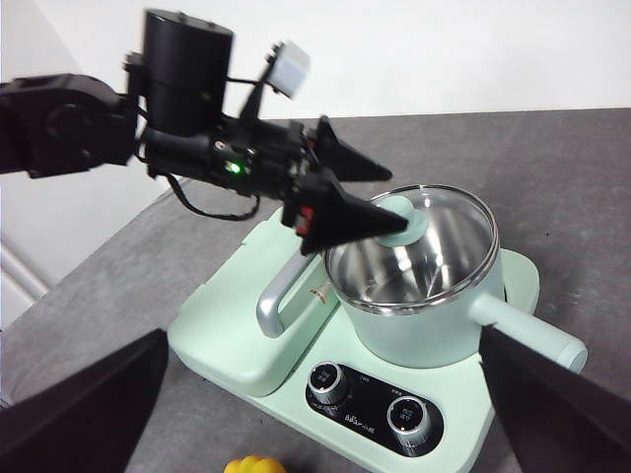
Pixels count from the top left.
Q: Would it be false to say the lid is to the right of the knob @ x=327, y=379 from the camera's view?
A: no
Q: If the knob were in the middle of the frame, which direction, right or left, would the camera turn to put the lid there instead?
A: right
